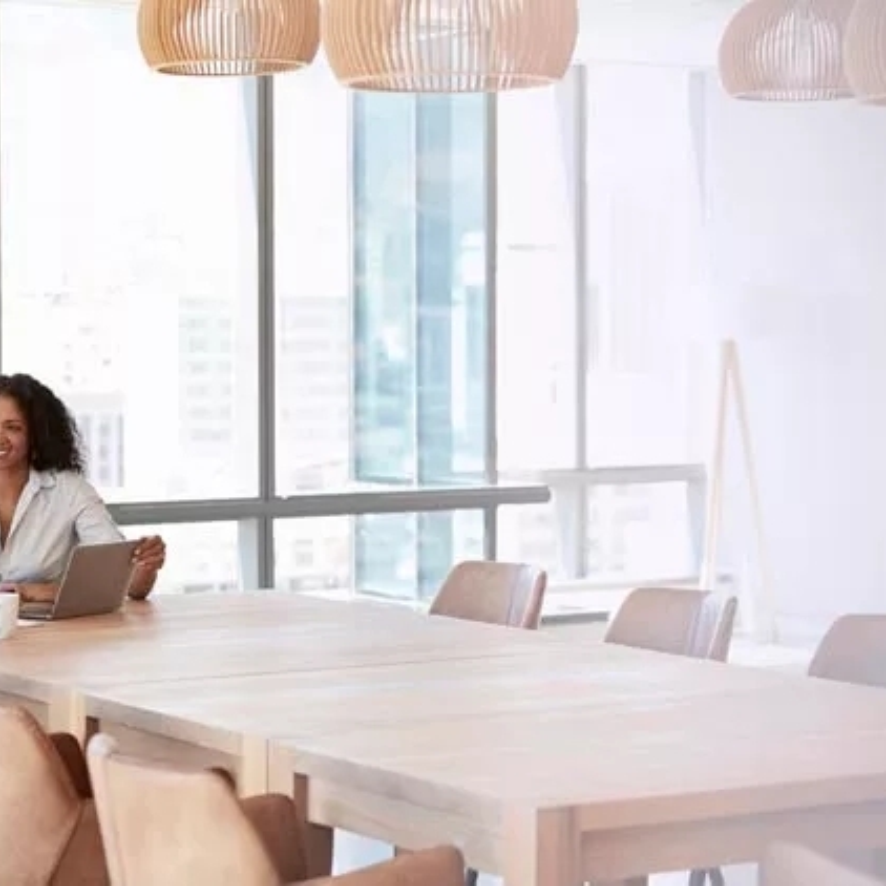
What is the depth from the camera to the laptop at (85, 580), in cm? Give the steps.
Edge pixels: (21, 601), (127, 591)
True size parallel to the image plane ≈ 29.8 cm
Size in the image = √((127 − 21)² + (601 − 591)²) = 106 px
Focal length ≈ 3060 px
Depth = focal length × true size / size in the image = 3060 × 29.8 / 106 = 860.3 cm
